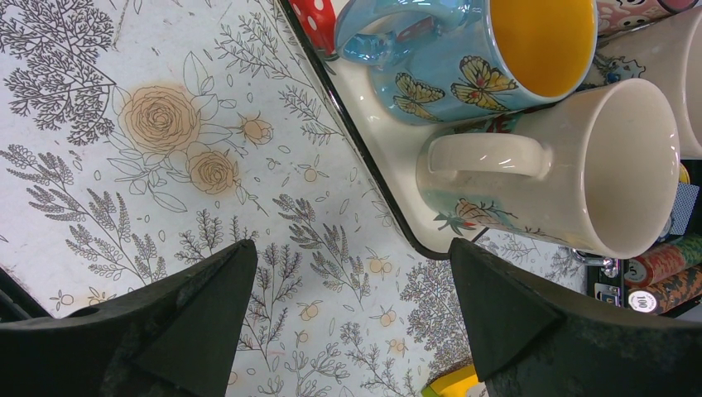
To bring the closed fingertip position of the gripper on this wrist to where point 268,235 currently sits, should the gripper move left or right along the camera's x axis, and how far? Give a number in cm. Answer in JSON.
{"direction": "left", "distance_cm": 5.8}

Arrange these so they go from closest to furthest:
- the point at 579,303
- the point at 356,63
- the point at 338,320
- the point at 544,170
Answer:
the point at 579,303
the point at 544,170
the point at 356,63
the point at 338,320

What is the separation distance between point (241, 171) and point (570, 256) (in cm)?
36.2

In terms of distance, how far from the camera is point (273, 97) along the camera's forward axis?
23.7cm

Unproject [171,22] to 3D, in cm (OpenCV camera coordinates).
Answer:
(-10.7, -10.6, 20.8)

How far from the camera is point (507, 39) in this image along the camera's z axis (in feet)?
0.769

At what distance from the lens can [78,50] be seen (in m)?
0.190

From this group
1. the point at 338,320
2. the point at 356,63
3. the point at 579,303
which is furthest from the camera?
the point at 338,320

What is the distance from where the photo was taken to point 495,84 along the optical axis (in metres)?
0.178

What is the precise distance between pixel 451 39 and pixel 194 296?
0.164 meters

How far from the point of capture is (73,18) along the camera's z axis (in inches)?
7.39

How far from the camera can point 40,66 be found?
0.183 m

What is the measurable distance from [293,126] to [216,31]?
0.074 m

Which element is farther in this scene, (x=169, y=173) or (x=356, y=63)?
(x=356, y=63)

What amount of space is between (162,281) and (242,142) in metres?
0.149

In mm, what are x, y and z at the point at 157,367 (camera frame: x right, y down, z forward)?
(-42, 36, 76)

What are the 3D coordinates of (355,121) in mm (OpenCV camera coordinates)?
(1, -59, 261)

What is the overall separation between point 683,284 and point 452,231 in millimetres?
345

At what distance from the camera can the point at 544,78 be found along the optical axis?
20.8cm

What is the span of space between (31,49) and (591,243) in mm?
300

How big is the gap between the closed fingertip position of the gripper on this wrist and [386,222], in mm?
137

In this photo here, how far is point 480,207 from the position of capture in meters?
0.232

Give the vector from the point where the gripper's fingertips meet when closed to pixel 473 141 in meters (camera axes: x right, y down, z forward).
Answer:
(0.058, -0.048, 0.022)

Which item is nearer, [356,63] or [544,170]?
[544,170]

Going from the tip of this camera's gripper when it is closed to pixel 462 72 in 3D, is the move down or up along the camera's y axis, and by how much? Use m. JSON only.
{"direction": "up", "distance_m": 0.086}

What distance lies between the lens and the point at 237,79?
226mm
